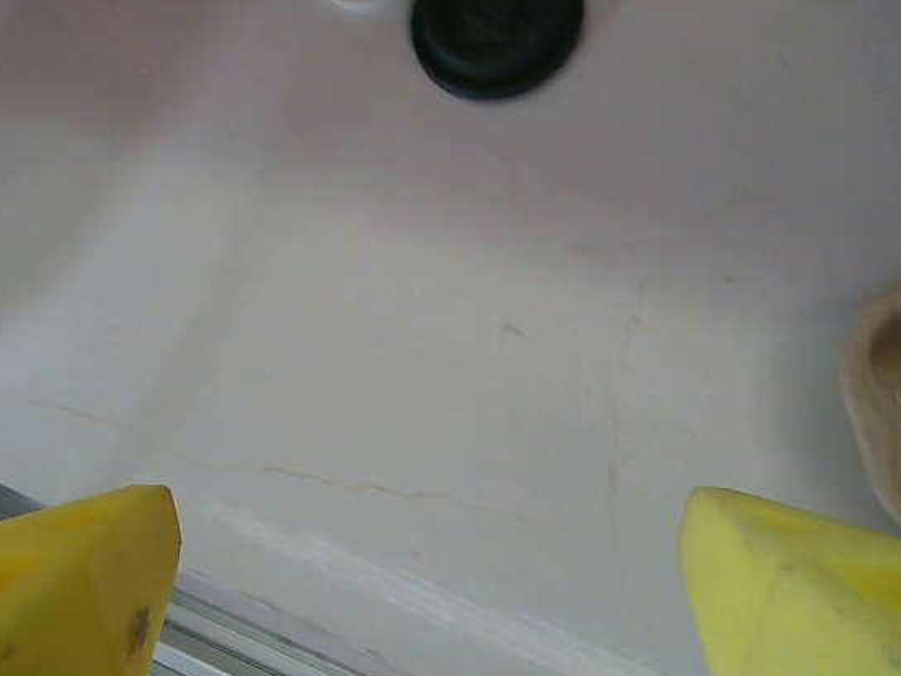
**For a person standing where the camera is and facing the same way, which hand, left or right, is farther from the brown pulp cup carrier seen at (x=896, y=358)?
[A] left
[B] right**
A

**Which answer, right or left, is the true side of the gripper where the brown pulp cup carrier sits in the camera view?
[A] right
[B] left**
A

